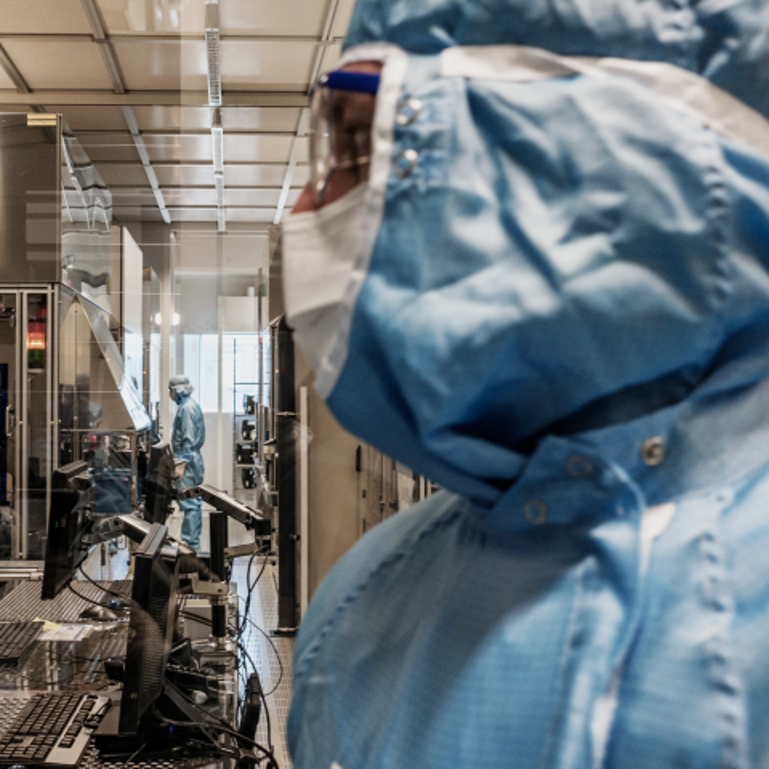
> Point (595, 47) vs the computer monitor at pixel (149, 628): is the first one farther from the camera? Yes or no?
No
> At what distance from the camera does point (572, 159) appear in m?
0.643 m
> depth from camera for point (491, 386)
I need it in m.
0.658 m
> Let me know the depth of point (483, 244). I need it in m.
0.661 m
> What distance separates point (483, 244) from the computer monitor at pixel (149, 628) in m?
1.000 m
